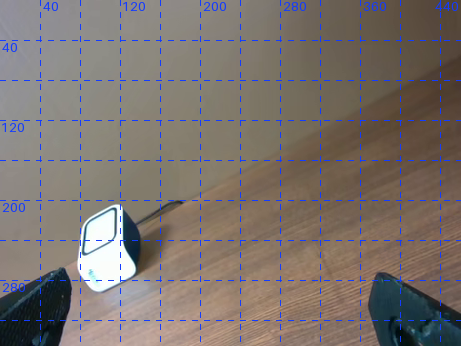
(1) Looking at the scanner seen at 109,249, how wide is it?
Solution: 113 mm
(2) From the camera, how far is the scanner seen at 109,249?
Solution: 491 mm
